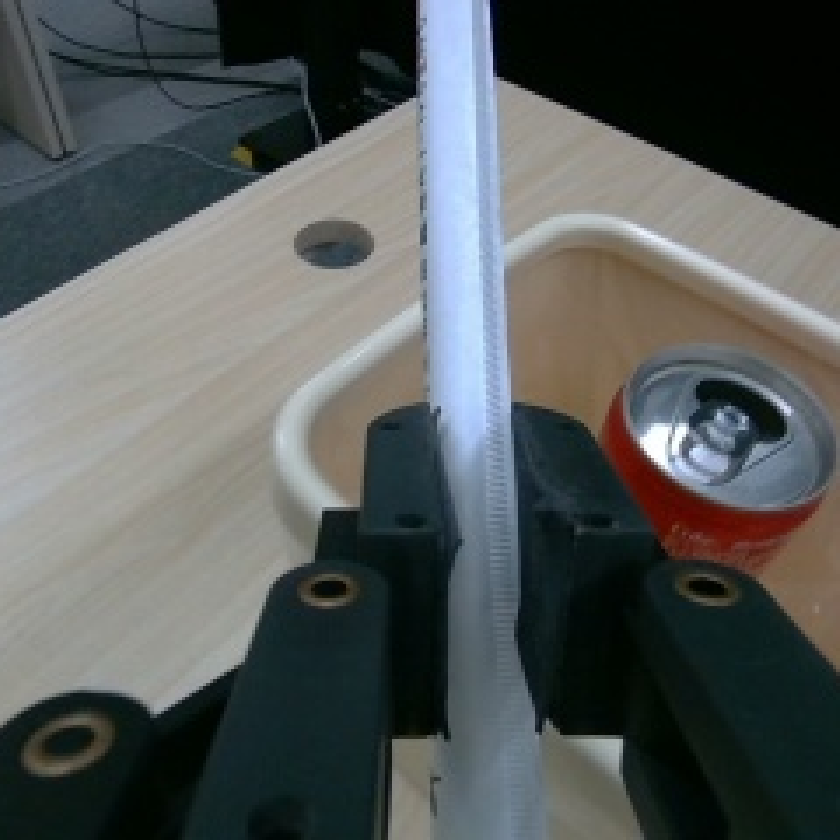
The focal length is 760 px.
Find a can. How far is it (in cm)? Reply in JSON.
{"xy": [719, 428], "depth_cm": 19.1}
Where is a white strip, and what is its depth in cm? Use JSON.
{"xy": [488, 761], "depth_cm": 8.6}
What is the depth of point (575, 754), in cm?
14.5
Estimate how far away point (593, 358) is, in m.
0.293
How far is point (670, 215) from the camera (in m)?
0.513
